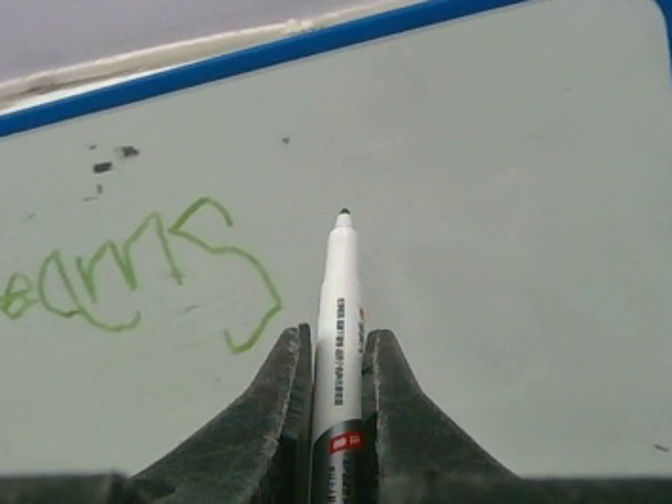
Let me know the depth of the marker at <334, 288>. The scene depth at the marker at <334, 288> is 6.2 inches.
What is the distance between the camera and the surface at <544, 186>? The camera is separated from the surface at <544, 186> by 8.2 inches.
the depth at the surface at <142, 86>? In this image, the depth of the surface at <142, 86> is roughly 8.5 inches.
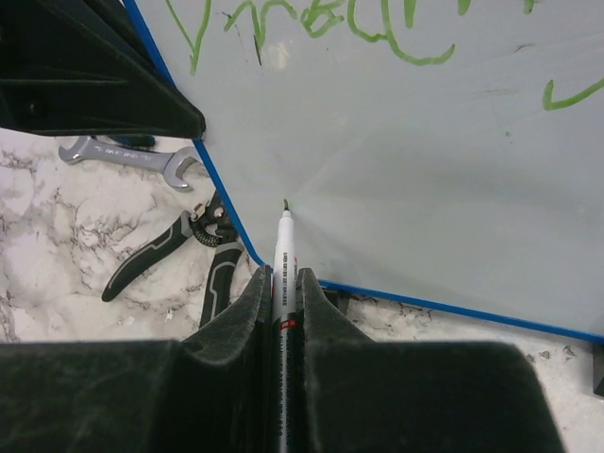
Let me know the depth of the silver wrench at <133, 156>. The scene depth at the silver wrench at <133, 156> is 14.7 inches.
What is the distance between the camera and the white marker at <284, 247>? The camera is separated from the white marker at <284, 247> by 6.4 inches.
the depth at the whiteboard at <425, 170>? In this image, the depth of the whiteboard at <425, 170> is roughly 5.8 inches.
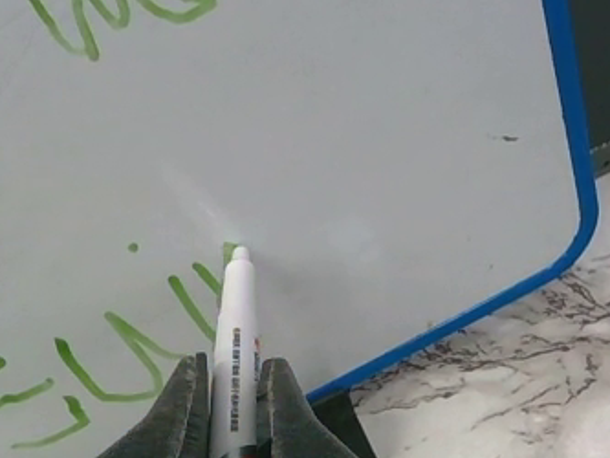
Let me know the depth of the whiteboard at <231, 114>. The scene depth at the whiteboard at <231, 114> is 6.4 inches.
What is the distance between the camera and the surface at <317, 455>? The camera is separated from the surface at <317, 455> by 3.7 inches.
the depth at the marker at <231, 319>? In this image, the depth of the marker at <231, 319> is roughly 6.2 inches.
